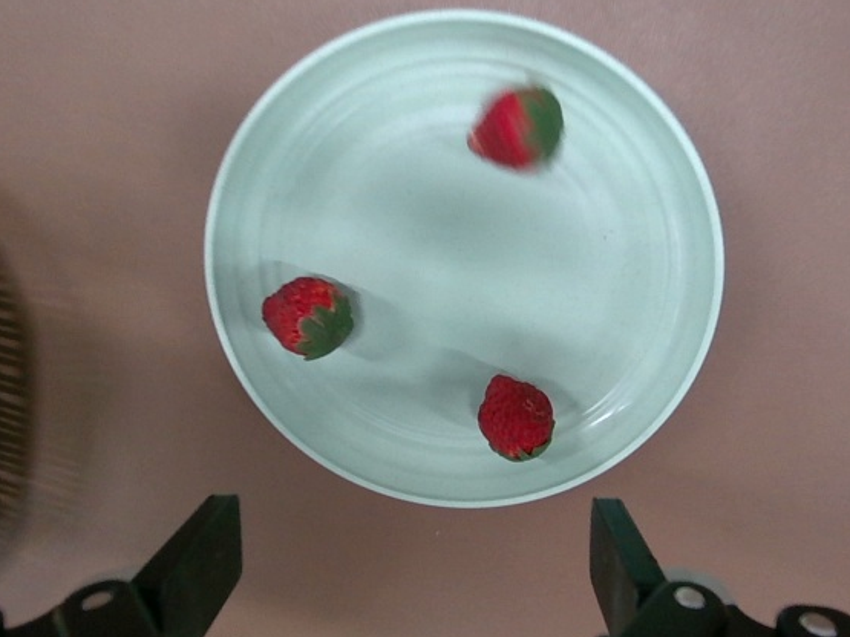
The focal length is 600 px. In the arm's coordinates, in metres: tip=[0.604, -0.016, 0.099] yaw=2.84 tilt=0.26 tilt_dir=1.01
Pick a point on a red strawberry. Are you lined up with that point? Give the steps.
Red strawberry: at (308, 313)
Spot straight below the gripper: (446, 350)
Error right in the picture ≈ -0.052 m
Error up in the picture ≈ 0.027 m
Picture right, in the arm's axes = (cos(yaw), sin(yaw)) = (cos(2.84), sin(2.84)) = (-0.955, 0.297)
Picture up, in the arm's axes = (-sin(yaw), cos(yaw)) = (-0.297, -0.955)
Move = error right × picture right + error up × picture up = -0.052 × (-0.955, 0.297) + 0.027 × (-0.297, -0.955) = (0.042, -0.041) m
New position = tip + move = (0.604, -0.016) + (0.042, -0.041) = (0.646, -0.057) m
Length of the move = √(0.042² + (-0.041)²) = 0.059 m
Lined up (within 0.02 m)? 0.059 ≥ 0.02, so no
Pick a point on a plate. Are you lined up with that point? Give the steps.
Plate: at (570, 277)
Spot straight below the gripper: (446, 350)
Error right in the picture ≈ 0.053 m
Error up in the picture ≈ 0.033 m
Picture right, in the arm's axes = (cos(yaw), sin(yaw)) = (cos(2.84), sin(2.84)) = (-0.955, 0.297)
Picture up, in the arm's axes = (-sin(yaw), cos(yaw)) = (-0.297, -0.955)
Move = error right × picture right + error up × picture up = 0.053 × (-0.955, 0.297) + 0.033 × (-0.297, -0.955) = (-0.060, -0.016) m
New position = tip + move = (0.604, -0.016) + (-0.060, -0.016) = (0.544, -0.032) m
Length of the move = √((-0.060)² + (-0.016)²) = 0.062 m
Lined up (within 0.02 m)? 0.062 ≥ 0.02, so no
